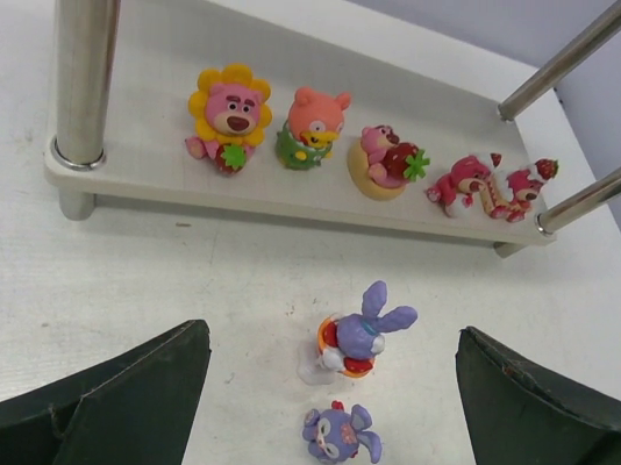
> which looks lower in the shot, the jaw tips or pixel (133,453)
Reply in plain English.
In the shot, pixel (133,453) appears lower than the jaw tips.
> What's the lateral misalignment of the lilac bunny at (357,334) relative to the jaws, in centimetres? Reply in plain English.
The left/right gap between the gripper fingers and the lilac bunny at (357,334) measures 1.1 cm right.
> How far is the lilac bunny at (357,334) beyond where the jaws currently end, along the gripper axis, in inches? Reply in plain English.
To be level with the lilac bunny at (357,334), the gripper must still advance 3.8 in.
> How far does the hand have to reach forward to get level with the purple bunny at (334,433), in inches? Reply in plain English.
Along the tool axis, the purple bunny at (334,433) sits beyond the tool tip by 1.4 in.
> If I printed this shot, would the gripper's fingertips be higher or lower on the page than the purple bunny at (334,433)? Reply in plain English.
In the shot, the gripper's fingertips appear higher than the purple bunny at (334,433).
